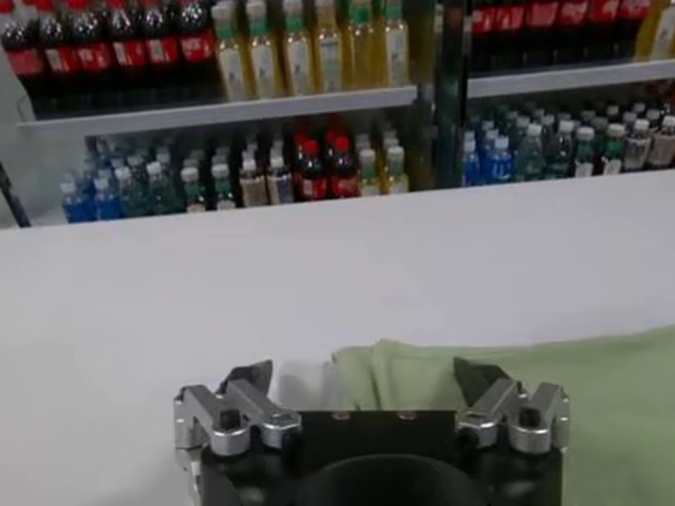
* **range to the spot at pixel <107, 332> (millimeters):** 283
* **the spot at pixel <428, 257> depth from viewpoint (millimeters):** 327
* **distance camera to the spot at pixel <135, 283> (millimeters):** 326
* **farther from viewpoint the spot at pixel <172, 142> vs the spot at pixel <626, 24>:** spot at pixel <172, 142>
